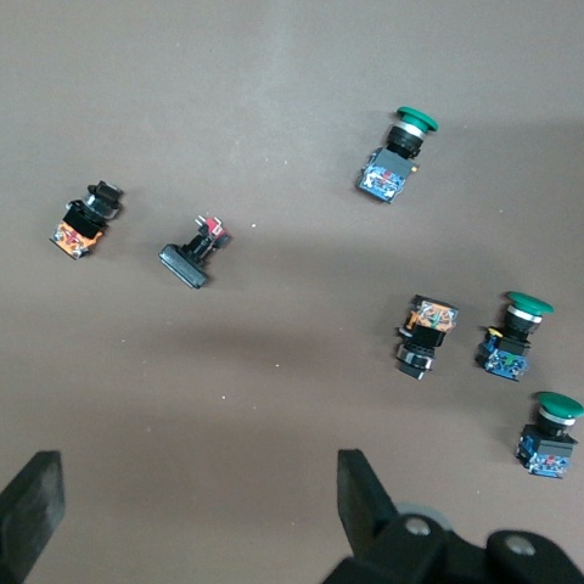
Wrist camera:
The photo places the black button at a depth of 44.9 cm.
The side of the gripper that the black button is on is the left.
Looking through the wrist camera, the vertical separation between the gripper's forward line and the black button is 6.6 cm up.
